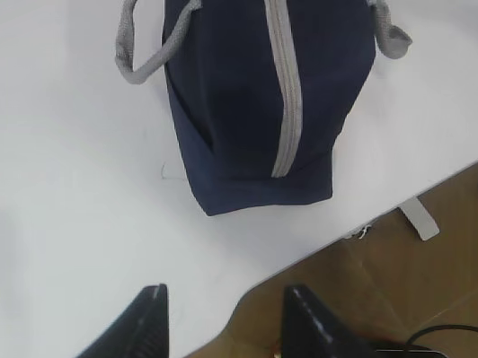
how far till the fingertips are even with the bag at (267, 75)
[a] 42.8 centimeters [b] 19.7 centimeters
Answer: [b]
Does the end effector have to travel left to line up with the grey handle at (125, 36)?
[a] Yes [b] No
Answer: [a]
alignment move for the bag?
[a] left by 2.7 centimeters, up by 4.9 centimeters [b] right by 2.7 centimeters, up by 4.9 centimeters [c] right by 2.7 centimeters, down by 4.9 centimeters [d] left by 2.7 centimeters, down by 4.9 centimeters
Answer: [b]
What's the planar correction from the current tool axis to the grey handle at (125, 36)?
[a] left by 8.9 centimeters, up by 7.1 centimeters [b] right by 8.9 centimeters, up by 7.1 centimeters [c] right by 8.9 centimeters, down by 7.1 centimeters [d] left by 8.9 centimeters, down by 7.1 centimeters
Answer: [a]
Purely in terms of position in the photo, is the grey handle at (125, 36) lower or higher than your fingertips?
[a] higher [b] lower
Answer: [a]
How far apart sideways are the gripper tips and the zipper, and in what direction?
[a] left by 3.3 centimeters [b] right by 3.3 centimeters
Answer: [b]
